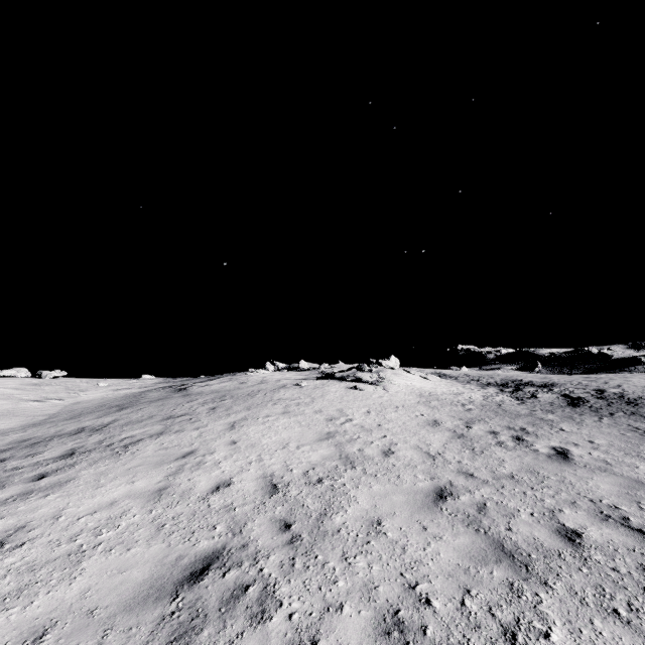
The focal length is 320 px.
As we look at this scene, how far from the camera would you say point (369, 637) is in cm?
308

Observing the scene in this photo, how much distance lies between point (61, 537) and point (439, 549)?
555 cm

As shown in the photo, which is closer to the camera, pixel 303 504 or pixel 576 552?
pixel 576 552

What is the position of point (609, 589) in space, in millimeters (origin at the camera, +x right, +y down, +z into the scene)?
(3181, 2958, 3578)

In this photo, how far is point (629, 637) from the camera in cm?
299

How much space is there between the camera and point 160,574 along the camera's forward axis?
13.3 ft

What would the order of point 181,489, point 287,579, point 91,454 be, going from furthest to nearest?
point 91,454 → point 181,489 → point 287,579

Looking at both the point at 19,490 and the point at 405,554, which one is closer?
the point at 405,554

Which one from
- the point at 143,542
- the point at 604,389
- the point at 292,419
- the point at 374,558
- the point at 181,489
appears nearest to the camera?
the point at 374,558

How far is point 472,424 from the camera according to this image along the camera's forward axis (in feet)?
36.8

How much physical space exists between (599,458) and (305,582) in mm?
7687

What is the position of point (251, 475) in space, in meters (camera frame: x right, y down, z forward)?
(-1.53, 3.28, 6.93)

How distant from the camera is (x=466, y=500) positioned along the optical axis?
18.9 feet

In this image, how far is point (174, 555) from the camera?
4.41 m

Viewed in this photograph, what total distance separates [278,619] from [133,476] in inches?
197

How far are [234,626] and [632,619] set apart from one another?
3957 millimetres

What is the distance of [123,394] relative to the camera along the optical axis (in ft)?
57.4

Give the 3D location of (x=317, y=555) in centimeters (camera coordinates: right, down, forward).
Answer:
(-6, 311, 430)

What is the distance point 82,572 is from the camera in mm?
4117

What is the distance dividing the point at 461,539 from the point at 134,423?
1047 cm

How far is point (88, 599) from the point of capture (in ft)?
12.1

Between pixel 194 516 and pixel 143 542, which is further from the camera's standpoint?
pixel 194 516

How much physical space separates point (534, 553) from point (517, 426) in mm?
7518
